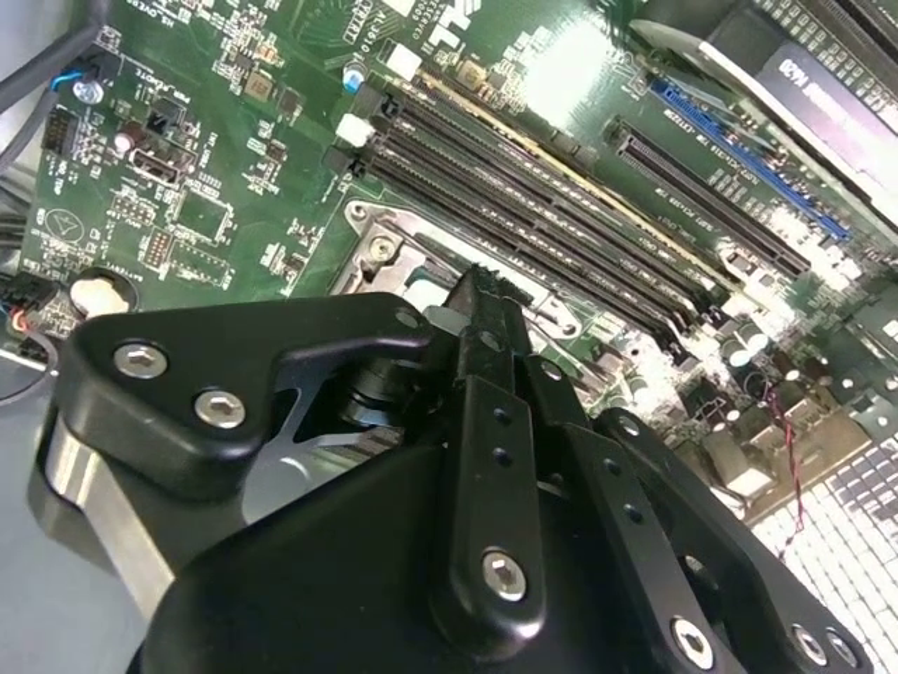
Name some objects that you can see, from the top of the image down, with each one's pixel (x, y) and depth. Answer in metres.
1. black cable: [62, 52]; 0.139 m
2. green motherboard: [228, 150]; 0.179 m
3. black cable: [38, 337]; 0.201 m
4. red wire: [794, 466]; 0.217 m

